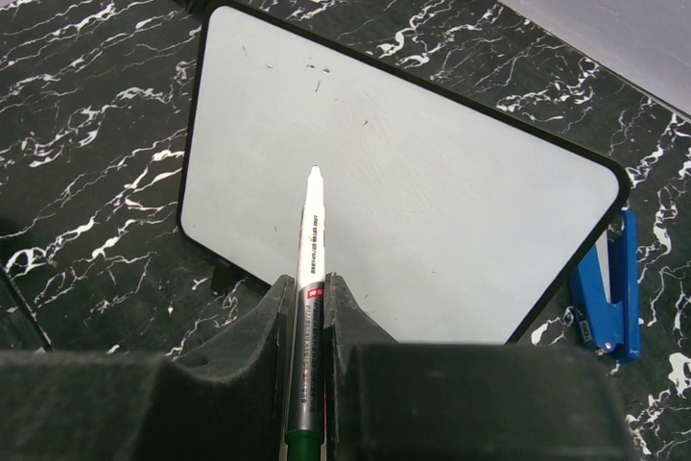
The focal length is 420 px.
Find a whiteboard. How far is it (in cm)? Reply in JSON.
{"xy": [467, 204], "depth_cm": 26.8}
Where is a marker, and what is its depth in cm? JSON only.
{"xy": [306, 394], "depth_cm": 11.1}
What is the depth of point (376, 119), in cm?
27.1
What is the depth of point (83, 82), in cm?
50.2
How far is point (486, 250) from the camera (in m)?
0.275
